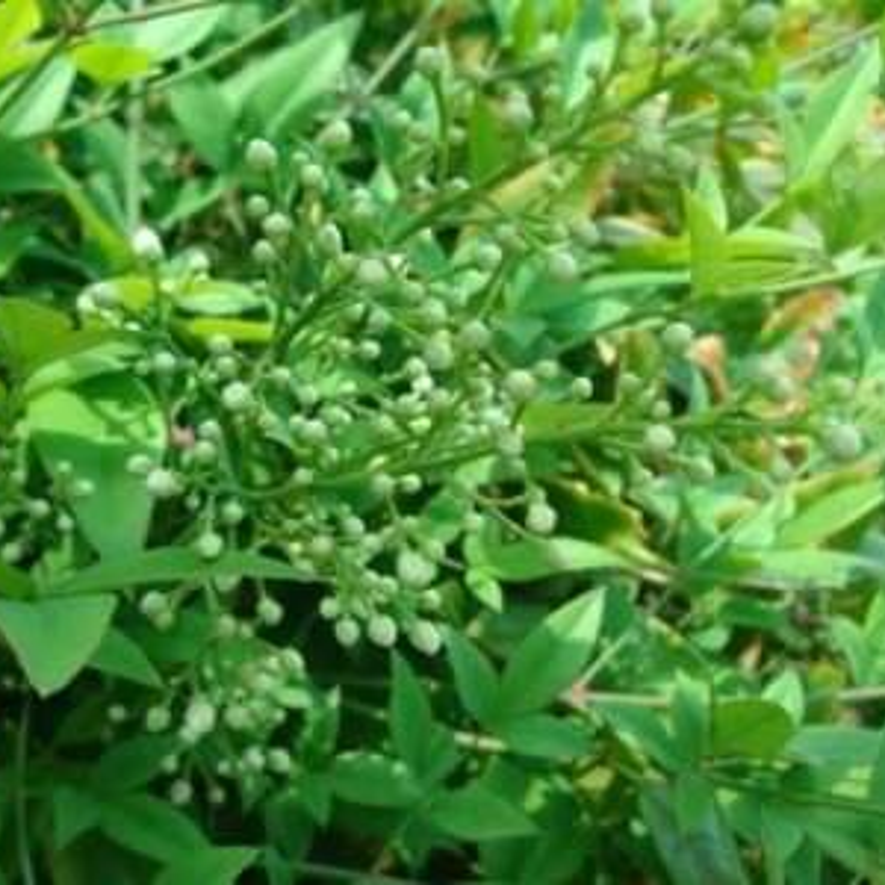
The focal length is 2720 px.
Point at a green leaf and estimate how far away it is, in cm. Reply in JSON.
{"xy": [175, 570], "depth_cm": 60.2}
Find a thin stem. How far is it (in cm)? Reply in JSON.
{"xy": [13, 95], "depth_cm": 70.0}
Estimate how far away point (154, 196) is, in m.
0.803
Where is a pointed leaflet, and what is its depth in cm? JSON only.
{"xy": [101, 455], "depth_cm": 67.4}
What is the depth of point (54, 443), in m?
0.675
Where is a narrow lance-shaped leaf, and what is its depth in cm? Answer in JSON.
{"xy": [833, 119], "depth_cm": 69.4}
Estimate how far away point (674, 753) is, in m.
0.673
